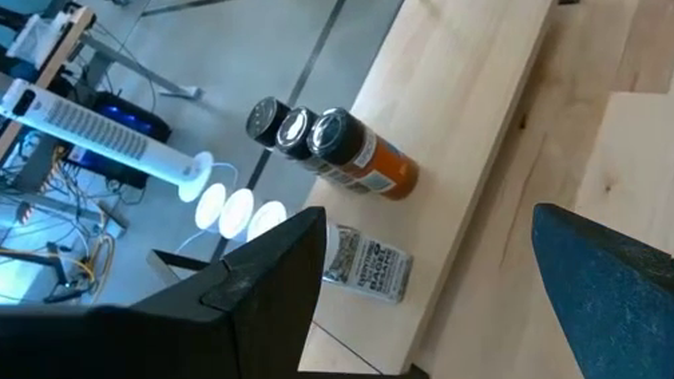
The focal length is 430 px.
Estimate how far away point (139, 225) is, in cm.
260.4
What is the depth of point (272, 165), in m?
2.046
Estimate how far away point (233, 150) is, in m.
2.314
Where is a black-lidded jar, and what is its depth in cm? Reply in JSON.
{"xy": [292, 138], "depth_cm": 37.0}
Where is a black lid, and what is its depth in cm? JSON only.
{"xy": [268, 114], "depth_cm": 39.7}
